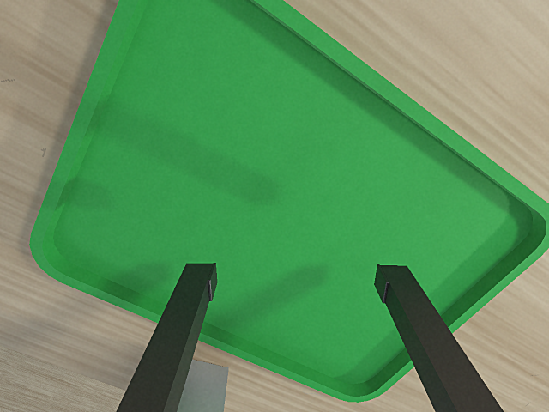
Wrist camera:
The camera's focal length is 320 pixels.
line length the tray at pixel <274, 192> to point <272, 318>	8.7 cm
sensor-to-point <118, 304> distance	18.5 cm
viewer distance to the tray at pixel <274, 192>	16.9 cm
